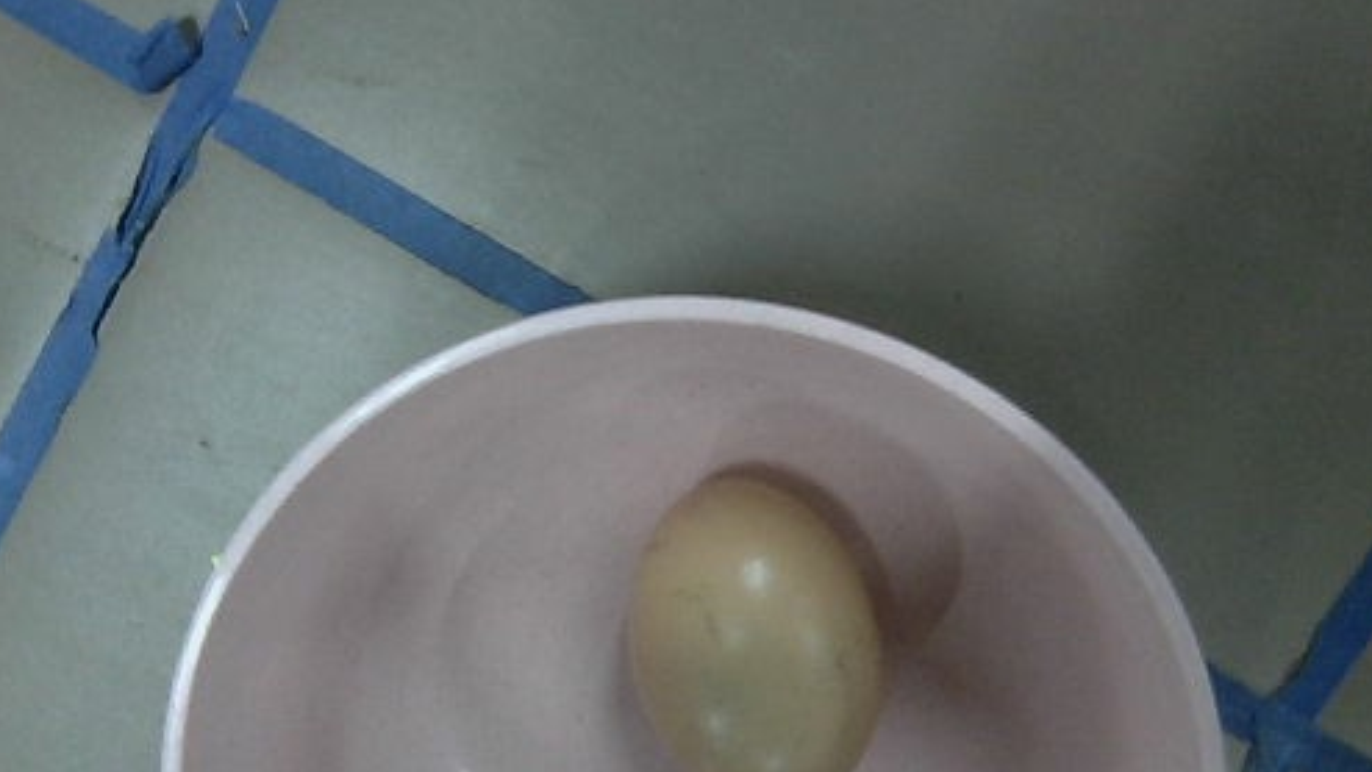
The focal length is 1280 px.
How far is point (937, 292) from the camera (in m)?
0.237
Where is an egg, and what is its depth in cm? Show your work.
Pixel: (756, 653)
Edges: (629, 645), (879, 645)
Apparent span = 879 - 629 = 250 px
True span ~ 4.2 cm
Depth = focal length * true span / apparent span = 1280 * 4.2 / 250 = 21.5 cm
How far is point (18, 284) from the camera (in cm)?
24.5
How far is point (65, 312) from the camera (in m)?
0.246
